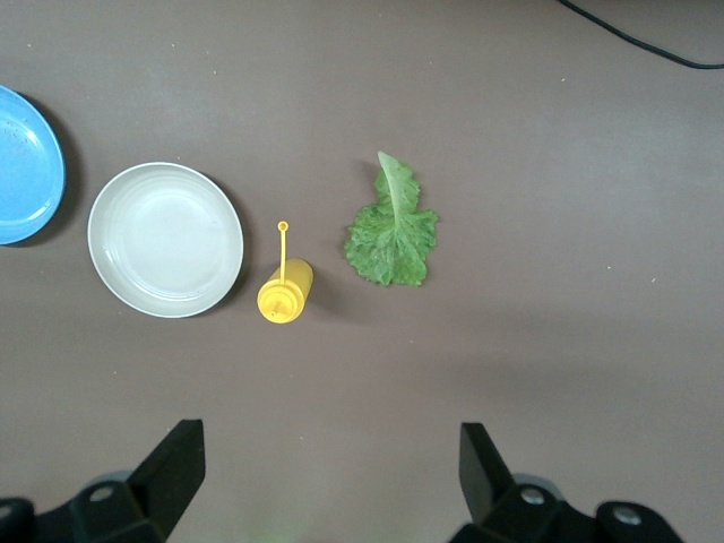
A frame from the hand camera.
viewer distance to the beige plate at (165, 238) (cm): 57.3
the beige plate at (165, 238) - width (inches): 7.8
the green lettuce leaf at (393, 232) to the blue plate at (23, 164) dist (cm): 47.3
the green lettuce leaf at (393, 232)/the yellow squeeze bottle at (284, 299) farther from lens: green lettuce leaf
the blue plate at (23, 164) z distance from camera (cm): 54.5
